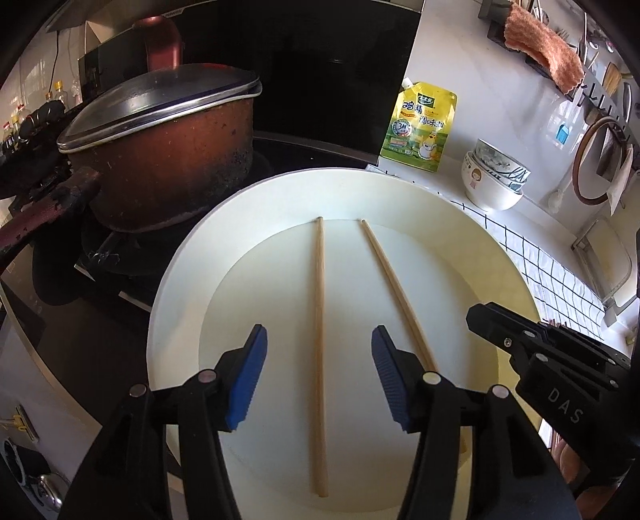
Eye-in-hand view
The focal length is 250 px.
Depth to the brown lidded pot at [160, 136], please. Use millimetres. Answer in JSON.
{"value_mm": 107}
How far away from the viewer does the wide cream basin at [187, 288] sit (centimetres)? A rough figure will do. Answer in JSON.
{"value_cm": 14}
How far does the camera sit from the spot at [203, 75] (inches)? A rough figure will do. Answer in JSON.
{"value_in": 5}
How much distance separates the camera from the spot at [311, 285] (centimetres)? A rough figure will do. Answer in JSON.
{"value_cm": 20}
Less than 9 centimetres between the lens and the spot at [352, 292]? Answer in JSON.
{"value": false}
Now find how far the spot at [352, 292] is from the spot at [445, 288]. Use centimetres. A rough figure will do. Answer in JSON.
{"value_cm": 10}
